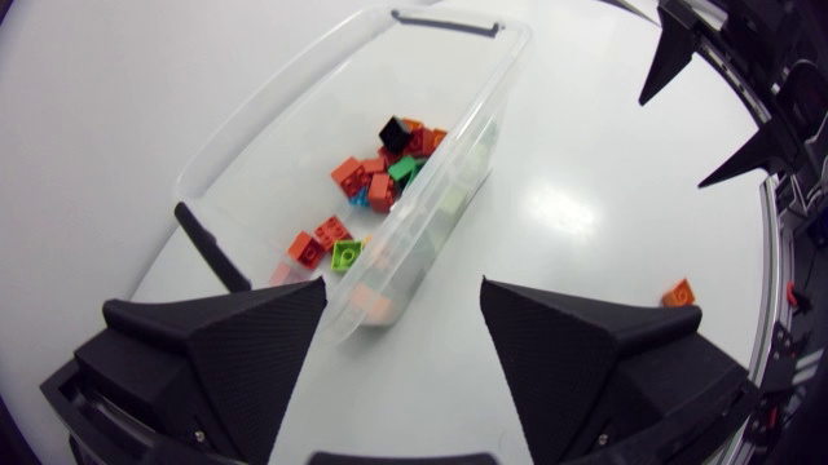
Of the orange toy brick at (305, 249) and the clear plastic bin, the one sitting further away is the orange toy brick.
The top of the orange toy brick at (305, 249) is 4 centimetres above the work surface.
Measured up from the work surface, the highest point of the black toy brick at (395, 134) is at 6 centimetres.
